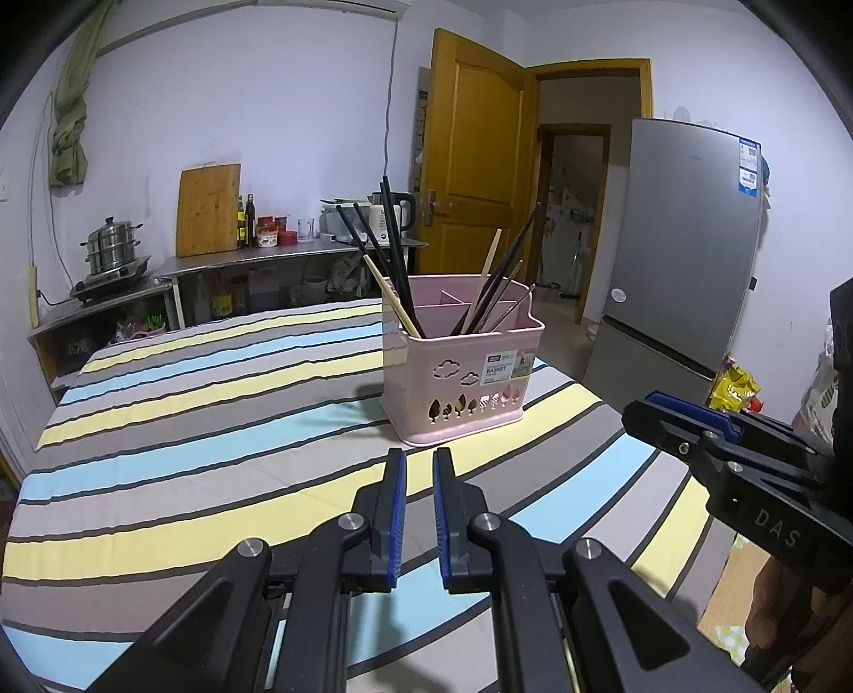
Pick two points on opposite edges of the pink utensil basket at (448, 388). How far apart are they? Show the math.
Real span ≈ 17.7 cm
Edges: (461, 437), (464, 275)
Span in the image = √((464 - 461)² + (437 - 275)²) = 162 px
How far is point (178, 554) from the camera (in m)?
0.167
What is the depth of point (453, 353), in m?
0.276
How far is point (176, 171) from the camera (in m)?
1.002
